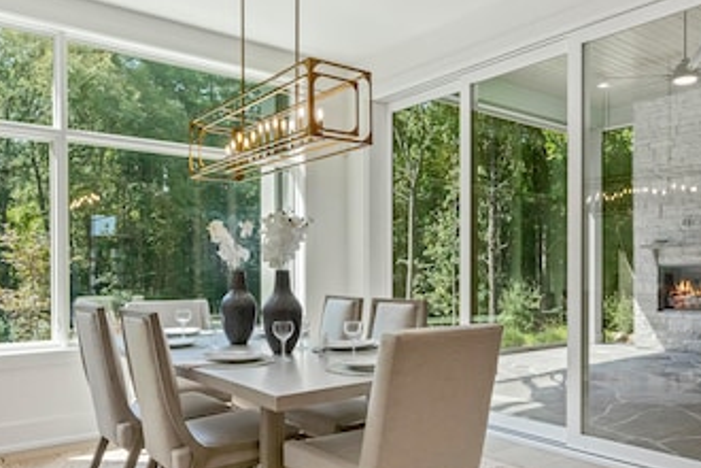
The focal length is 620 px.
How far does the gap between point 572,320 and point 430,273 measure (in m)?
1.41

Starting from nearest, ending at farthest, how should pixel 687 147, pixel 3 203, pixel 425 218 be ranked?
pixel 687 147
pixel 3 203
pixel 425 218

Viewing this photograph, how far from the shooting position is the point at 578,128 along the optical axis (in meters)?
3.72

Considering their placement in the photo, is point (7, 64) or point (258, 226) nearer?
point (7, 64)

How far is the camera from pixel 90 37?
4.40 m

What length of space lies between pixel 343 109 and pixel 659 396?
353cm

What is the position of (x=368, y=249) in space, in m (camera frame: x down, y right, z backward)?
(0.15, 0.17, -5.41)

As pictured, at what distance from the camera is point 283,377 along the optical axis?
2.30 metres

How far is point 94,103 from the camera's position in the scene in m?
4.46

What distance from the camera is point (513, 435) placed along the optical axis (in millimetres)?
4016

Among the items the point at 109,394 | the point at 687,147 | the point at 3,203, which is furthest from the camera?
the point at 3,203

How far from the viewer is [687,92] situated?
3263 mm

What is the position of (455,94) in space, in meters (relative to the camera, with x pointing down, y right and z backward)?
(-1.04, 0.81, -4.73)

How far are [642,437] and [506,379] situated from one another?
1072mm

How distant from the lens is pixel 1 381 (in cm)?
391

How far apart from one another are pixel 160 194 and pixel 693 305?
11.8 ft

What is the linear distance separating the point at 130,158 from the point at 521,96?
2.76m

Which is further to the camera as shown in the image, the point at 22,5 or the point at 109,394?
the point at 22,5

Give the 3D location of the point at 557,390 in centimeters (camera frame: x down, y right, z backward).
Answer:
(101, 134, -384)

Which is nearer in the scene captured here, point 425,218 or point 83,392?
point 83,392

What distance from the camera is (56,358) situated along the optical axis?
4.10 metres

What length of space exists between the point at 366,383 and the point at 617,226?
2.10m

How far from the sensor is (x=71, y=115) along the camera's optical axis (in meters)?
4.35
